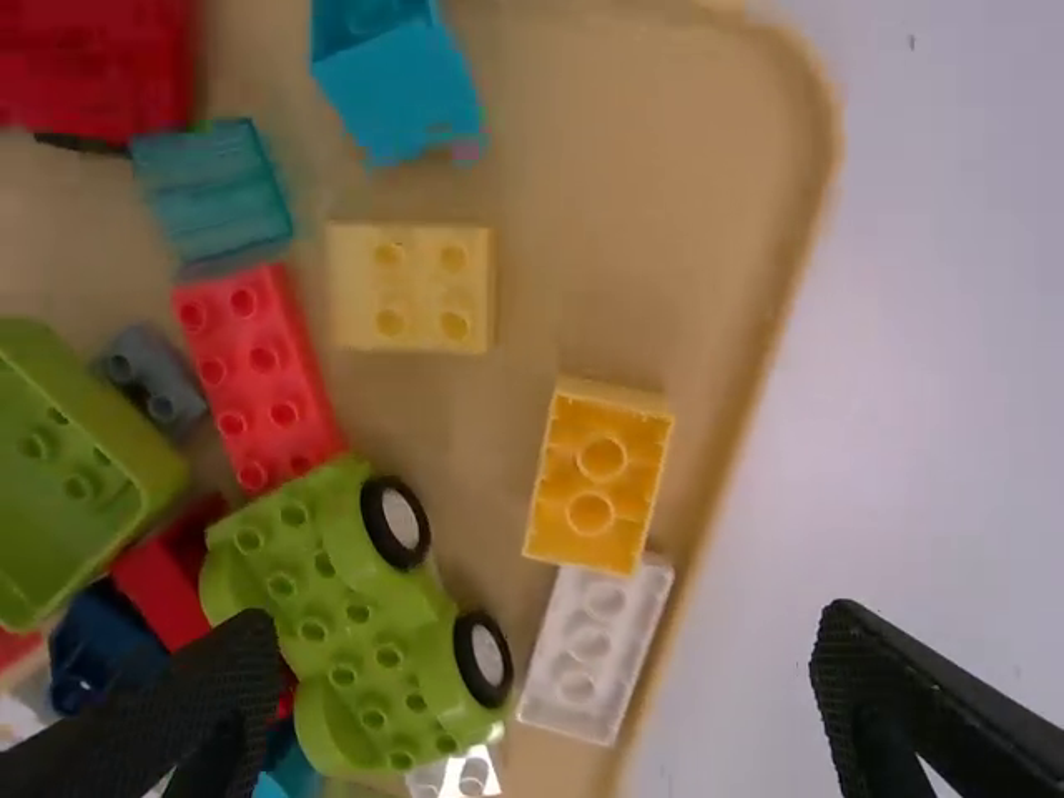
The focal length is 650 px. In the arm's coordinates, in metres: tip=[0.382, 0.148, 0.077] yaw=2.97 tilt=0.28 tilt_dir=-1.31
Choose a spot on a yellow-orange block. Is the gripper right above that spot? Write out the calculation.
Yellow-orange block: at (599, 472)
Spot straight below the gripper: (585, 476)
Offset right in the image ≈ 0.004 m
Offset up in the image ≈ 0.002 m
Image right, in the arm's axes = (cos(yaw), sin(yaw)) = (cos(2.97), sin(2.97)) = (-0.985, 0.171)
Image up, in the arm's axes = (-sin(yaw), cos(yaw)) = (-0.171, -0.985)
Move = offset right · image right + offset up · image up = 0.004 · (-0.985, 0.171) + 0.002 · (-0.171, -0.985) = (-0.004, -0.001) m
Goal = tip + move = (0.382, 0.148) + (-0.004, -0.001) = (0.378, 0.147) m
Length of the move = √((-0.004)² + (-0.001)²) = 0.004 m
Lined up (within 0.02 m)? 0.004 < 0.02, so yes
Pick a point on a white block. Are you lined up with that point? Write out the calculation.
White block: at (597, 650)
Spot straight below the gripper: (585, 476)
Offset right in the image ≈ 0.003 m
Offset up in the image ≈ -0.058 m
Image right, in the arm's axes = (cos(yaw), sin(yaw)) = (cos(2.97), sin(2.97)) = (-0.985, 0.171)
Image up, in the arm's axes = (-sin(yaw), cos(yaw)) = (-0.171, -0.985)
Move = offset right · image right + offset up · image up = 0.003 · (-0.985, 0.171) + (-0.058) · (-0.171, -0.985) = (0.007, 0.058) m
Goal = tip + move = (0.382, 0.148) + (0.007, 0.058) = (0.389, 0.206) m
Length of the move = √(0.007² + 0.058²) = 0.058 m
Lined up (within 0.02 m)? 0.058 ≥ 0.02, so no
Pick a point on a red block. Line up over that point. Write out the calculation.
Red block: at (258, 374)
Spot straight below the gripper: (585, 476)
Offset right in the image ≈ -0.092 m
Offset up in the image ≈ 0.026 m
Image right, in the arm's axes = (cos(yaw), sin(yaw)) = (cos(2.97), sin(2.97)) = (-0.985, 0.171)
Image up, in the arm's axes = (-sin(yaw), cos(yaw)) = (-0.171, -0.985)
Move = offset right · image right + offset up · image up = -0.092 · (-0.985, 0.171) + 0.026 · (-0.171, -0.985) = (0.086, -0.041) m
Goal = tip + move = (0.382, 0.148) + (0.086, -0.041) = (0.468, 0.107) m
Length of the move = √(0.086² + (-0.041)²) = 0.095 m
Lined up to begin with (within 0.02 m)? 0.095 ≥ 0.02, so no
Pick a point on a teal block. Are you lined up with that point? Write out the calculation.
Teal block: at (213, 190)
Spot straight below the gripper: (585, 476)
Offset right in the image ≈ -0.095 m
Offset up in the image ≈ 0.075 m
Image right, in the arm's axes = (cos(yaw), sin(yaw)) = (cos(2.97), sin(2.97)) = (-0.985, 0.171)
Image up, in the arm's axes = (-sin(yaw), cos(yaw)) = (-0.171, -0.985)
Move = offset right · image right + offset up · image up = -0.095 · (-0.985, 0.171) + 0.075 · (-0.171, -0.985) = (0.081, -0.090) m
Goal = tip + move = (0.382, 0.148) + (0.081, -0.090) = (0.463, 0.058) m
Length of the move = √(0.081² + (-0.090)²) = 0.121 m
Lined up (within 0.02 m)? 0.121 ≥ 0.02, so no
